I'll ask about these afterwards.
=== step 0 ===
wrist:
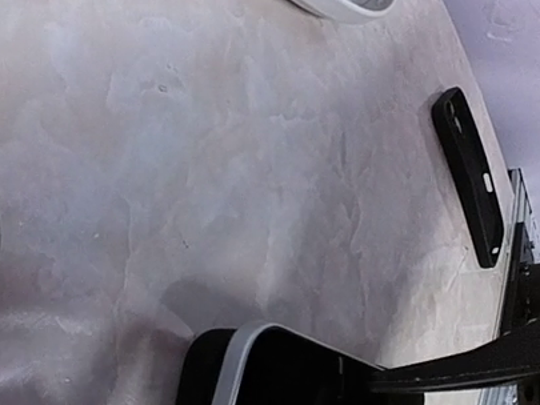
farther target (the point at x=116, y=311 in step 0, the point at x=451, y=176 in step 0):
the point at x=451, y=176 in step 0
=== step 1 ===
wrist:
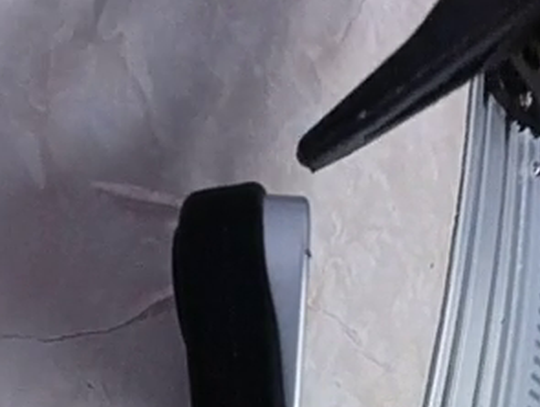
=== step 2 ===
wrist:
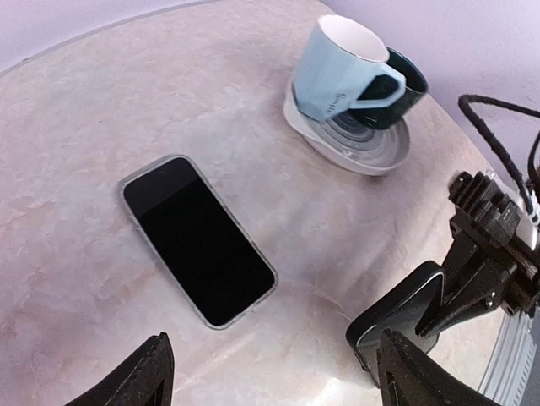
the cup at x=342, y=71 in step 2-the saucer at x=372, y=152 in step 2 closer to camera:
the cup
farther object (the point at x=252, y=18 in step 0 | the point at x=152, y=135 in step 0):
the point at x=252, y=18 in step 0
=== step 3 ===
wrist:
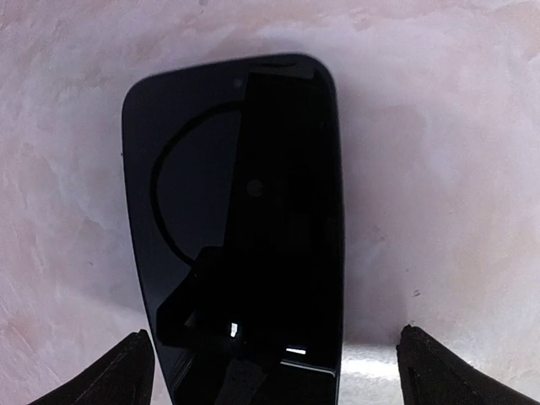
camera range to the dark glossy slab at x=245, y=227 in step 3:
3.9 in
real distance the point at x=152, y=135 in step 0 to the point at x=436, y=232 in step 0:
8.8 in
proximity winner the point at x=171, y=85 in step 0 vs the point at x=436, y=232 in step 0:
the point at x=171, y=85 in step 0
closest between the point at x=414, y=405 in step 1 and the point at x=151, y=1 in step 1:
the point at x=151, y=1 in step 1
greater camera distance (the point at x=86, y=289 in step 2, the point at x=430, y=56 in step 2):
the point at x=430, y=56 in step 2
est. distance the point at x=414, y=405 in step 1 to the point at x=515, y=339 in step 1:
4.2 in
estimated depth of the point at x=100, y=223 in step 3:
4.3 in
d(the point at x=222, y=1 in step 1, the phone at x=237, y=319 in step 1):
7.5 in
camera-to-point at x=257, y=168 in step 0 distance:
6.9 in
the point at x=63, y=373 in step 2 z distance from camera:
6.5 in
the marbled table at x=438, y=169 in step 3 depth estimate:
3.5 in
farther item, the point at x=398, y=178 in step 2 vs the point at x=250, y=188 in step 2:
the point at x=398, y=178 in step 2
